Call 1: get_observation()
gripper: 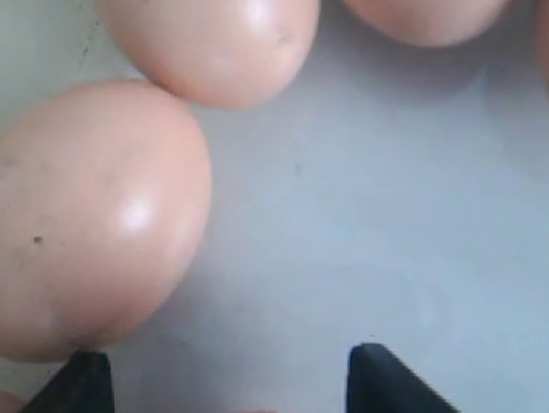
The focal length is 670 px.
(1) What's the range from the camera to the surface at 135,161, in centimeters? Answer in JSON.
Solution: {"estimate_cm": 11.2}
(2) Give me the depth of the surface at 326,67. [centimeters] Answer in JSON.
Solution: {"estimate_cm": 15.1}
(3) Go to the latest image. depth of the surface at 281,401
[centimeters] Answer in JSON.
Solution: {"estimate_cm": 14.3}
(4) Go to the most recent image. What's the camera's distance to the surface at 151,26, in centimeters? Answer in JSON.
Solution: {"estimate_cm": 11.5}
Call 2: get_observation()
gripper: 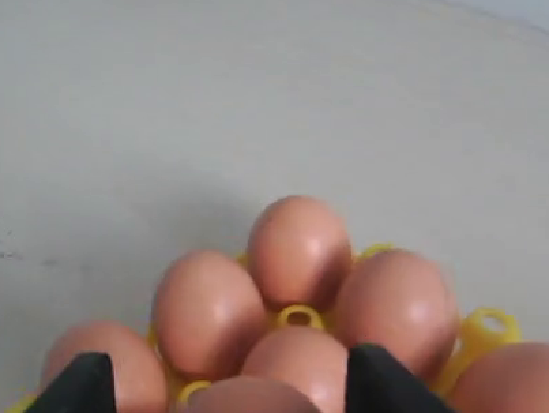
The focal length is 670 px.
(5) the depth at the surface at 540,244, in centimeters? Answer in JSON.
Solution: {"estimate_cm": 33.0}
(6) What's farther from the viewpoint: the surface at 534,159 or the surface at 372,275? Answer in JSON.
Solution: {"estimate": "surface at 534,159"}
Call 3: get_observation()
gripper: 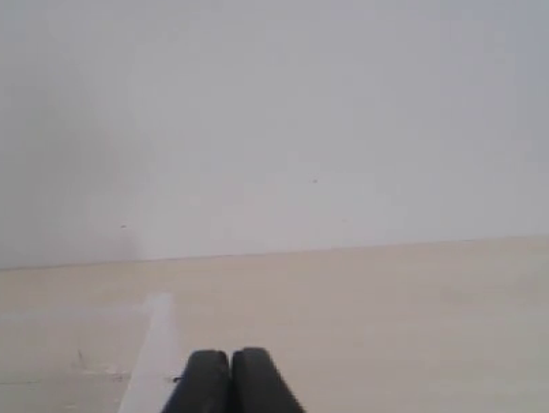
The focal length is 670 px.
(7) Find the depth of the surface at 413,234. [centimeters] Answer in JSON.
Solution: {"estimate_cm": 73.0}
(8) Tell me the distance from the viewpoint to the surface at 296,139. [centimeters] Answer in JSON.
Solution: {"estimate_cm": 67.9}
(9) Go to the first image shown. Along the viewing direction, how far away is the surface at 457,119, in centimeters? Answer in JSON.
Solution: {"estimate_cm": 14.8}
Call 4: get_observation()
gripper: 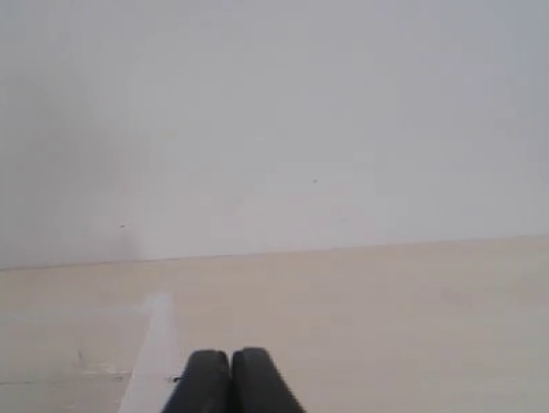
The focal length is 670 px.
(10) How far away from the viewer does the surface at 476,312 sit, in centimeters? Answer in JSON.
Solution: {"estimate_cm": 60.0}
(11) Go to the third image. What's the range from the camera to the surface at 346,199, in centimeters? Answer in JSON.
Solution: {"estimate_cm": 70.9}
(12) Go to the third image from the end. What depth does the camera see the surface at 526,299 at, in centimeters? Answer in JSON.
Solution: {"estimate_cm": 30.8}
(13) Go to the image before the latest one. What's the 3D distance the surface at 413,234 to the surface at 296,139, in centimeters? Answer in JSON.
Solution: {"estimate_cm": 16.6}
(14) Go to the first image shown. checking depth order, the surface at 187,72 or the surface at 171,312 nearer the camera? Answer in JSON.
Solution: {"estimate": "surface at 187,72"}
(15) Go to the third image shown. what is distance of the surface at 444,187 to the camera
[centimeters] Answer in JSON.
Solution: {"estimate_cm": 71.0}
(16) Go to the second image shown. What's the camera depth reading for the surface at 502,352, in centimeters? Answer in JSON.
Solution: {"estimate_cm": 21.1}
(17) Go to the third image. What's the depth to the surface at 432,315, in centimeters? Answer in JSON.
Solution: {"estimate_cm": 59.6}
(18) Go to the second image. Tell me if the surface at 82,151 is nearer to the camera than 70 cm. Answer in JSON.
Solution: {"estimate": true}
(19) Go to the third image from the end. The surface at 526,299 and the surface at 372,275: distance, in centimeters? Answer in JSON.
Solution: {"estimate_cm": 11.0}
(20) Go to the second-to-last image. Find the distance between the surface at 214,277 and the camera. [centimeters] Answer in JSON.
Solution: {"estimate_cm": 67.6}
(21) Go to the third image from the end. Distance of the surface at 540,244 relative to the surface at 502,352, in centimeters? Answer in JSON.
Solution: {"estimate_cm": 13.4}
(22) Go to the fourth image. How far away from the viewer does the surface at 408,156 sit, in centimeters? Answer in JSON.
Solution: {"estimate_cm": 69.2}
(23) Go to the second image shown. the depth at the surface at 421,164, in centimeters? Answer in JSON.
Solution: {"estimate_cm": 37.7}
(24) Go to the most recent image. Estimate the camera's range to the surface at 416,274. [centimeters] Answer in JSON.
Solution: {"estimate_cm": 67.1}
